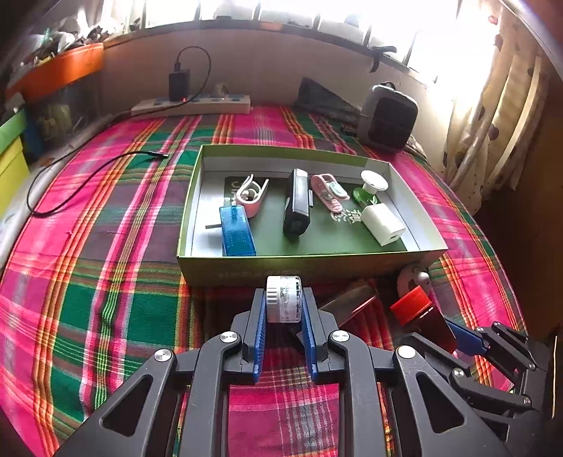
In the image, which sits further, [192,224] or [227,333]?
[192,224]

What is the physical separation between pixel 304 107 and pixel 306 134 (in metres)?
0.183

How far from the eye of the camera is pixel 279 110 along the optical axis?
43.6 cm

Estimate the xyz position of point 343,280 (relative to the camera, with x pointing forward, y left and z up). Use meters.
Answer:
(0.171, -0.051, -0.034)

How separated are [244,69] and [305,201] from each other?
1.419 ft

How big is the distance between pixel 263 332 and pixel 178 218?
5.47 inches

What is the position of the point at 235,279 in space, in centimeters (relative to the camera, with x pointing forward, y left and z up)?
(14.4, 3.1, -2.8)

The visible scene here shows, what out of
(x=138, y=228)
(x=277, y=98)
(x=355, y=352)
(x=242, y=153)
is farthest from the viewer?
(x=277, y=98)

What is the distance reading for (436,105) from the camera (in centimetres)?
47.2

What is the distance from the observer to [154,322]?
123 millimetres

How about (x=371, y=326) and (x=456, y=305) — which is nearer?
(x=371, y=326)

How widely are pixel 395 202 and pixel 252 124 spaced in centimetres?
27.3

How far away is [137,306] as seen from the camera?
127 millimetres

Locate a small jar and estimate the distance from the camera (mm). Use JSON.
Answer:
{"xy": [283, 299], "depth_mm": 110}

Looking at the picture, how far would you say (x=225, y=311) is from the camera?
0.460 ft

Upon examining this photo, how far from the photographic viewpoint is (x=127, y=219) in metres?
0.172

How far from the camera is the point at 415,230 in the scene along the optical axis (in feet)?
0.725

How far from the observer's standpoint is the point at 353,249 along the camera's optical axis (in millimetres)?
195
